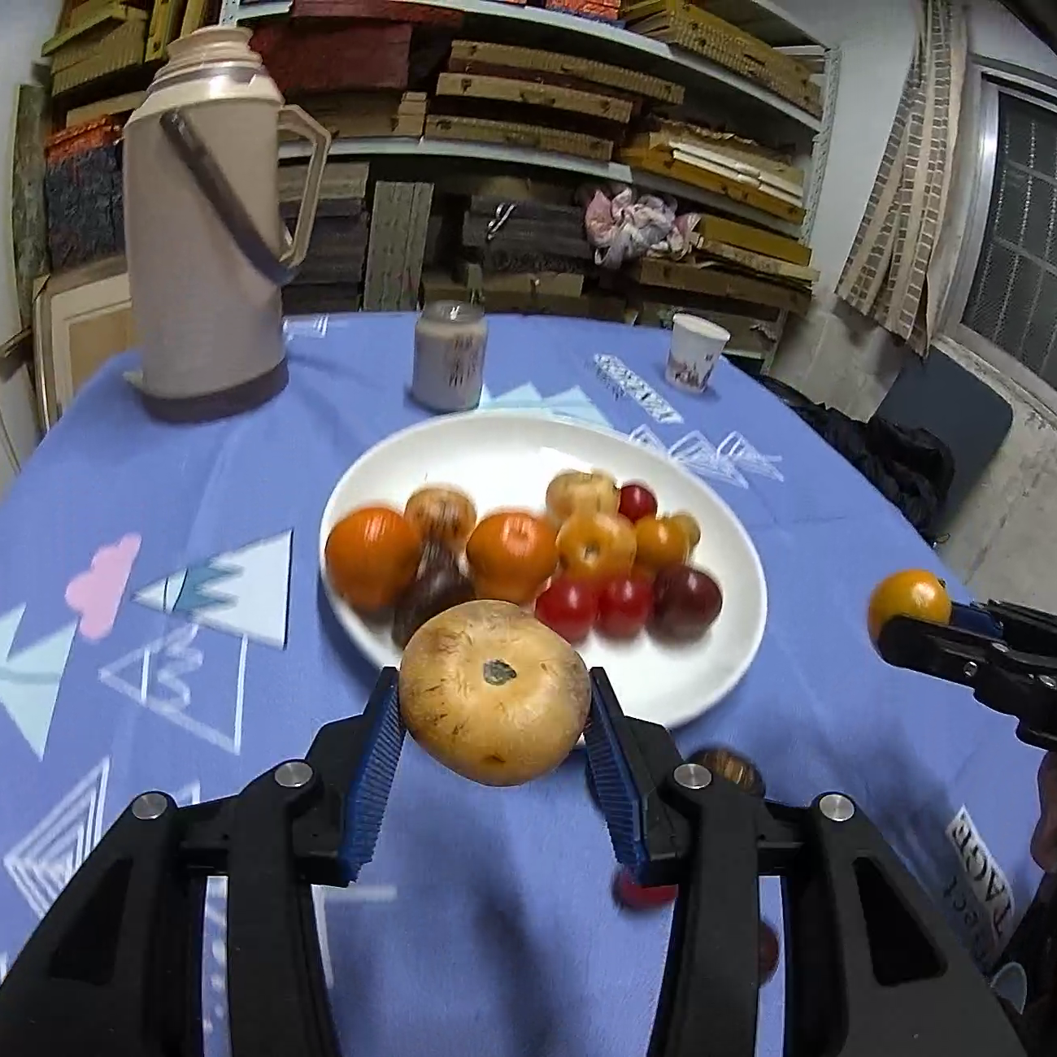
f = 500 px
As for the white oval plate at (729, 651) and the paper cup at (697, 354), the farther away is the paper cup.
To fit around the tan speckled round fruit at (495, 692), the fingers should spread 4 cm.
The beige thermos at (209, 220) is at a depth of 28 cm.
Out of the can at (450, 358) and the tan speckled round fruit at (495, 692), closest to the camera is the tan speckled round fruit.
